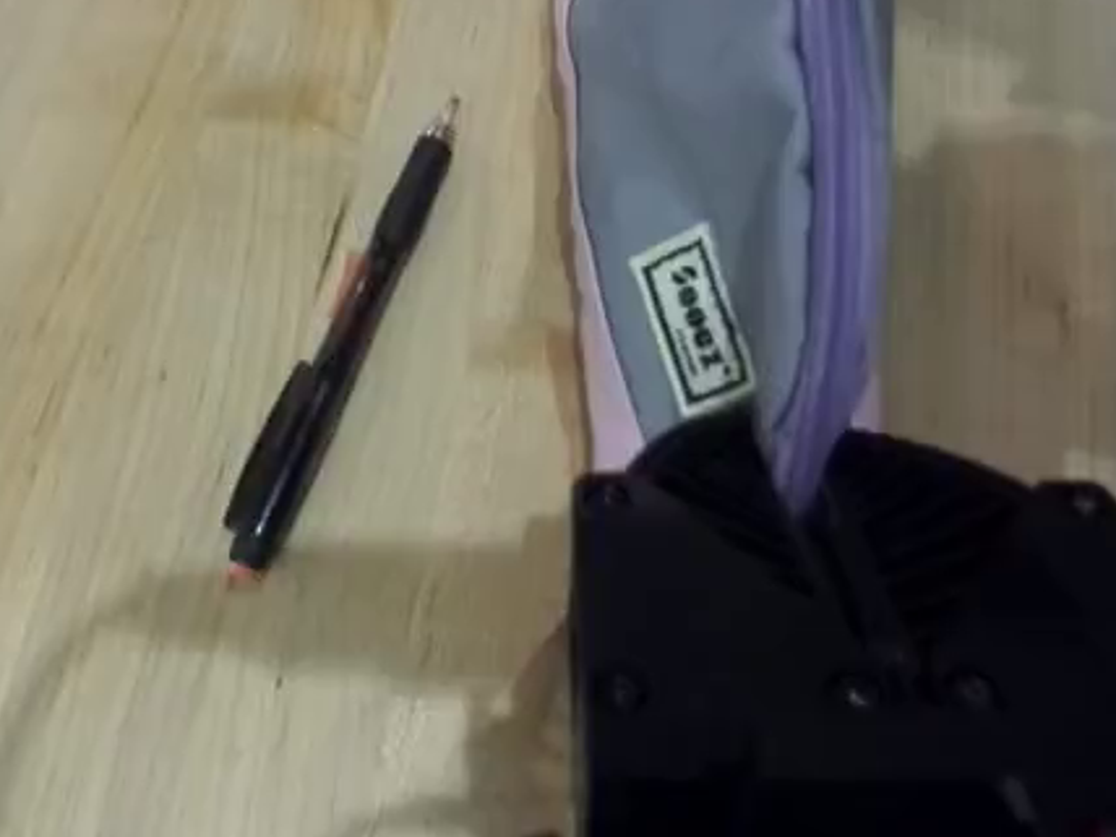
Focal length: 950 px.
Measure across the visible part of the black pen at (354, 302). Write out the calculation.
Real span ~ 14.5 cm
Opposite edges: (229, 582), (440, 111)
Span in pixels = sqrt((440 - 229)**2 + (582 - 111)**2) = 516 px
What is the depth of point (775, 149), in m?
0.189
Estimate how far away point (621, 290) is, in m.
0.228
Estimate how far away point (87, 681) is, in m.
0.227
